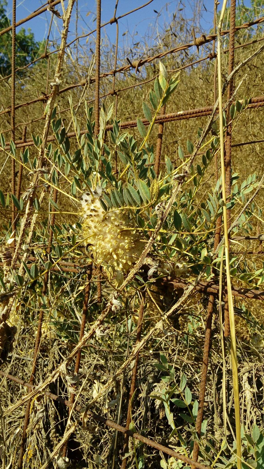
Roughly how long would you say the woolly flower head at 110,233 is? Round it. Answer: 0.07 m
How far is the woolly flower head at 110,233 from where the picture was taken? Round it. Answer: 0.47 m
